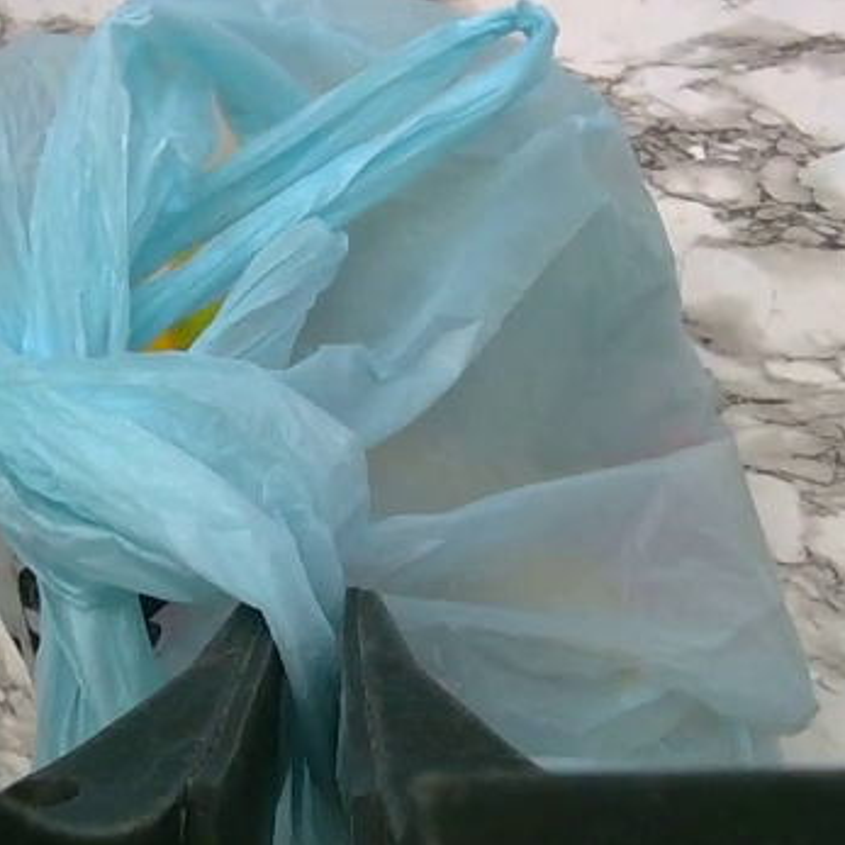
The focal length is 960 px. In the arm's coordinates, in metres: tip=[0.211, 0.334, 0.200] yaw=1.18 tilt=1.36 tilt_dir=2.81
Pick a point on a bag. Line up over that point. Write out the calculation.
Bag: pixel (441, 398)
Where the gripper would land: (315, 616)
Error right in the picture ≈ 0.016 m
Error up in the picture ≈ 0.060 m
Picture right, in the arm's axes = (cos(yaw), sin(yaw)) = (cos(1.18), sin(1.18)) = (0.381, 0.925)
Picture up, in the arm's axes = (-sin(yaw), cos(yaw)) = (-0.925, 0.381)
Move = error right × picture right + error up × picture up = 0.016 × (0.381, 0.925) + 0.060 × (-0.925, 0.381) = (-0.049, 0.038) m
Target = tip + move = (0.211, 0.334) + (-0.049, 0.038) = (0.162, 0.372) m
Length of the move = √((-0.049)² + 0.038²) = 0.062 m
Lined up before the move (within 0.02 m)? 0.062 ≥ 0.02, so no
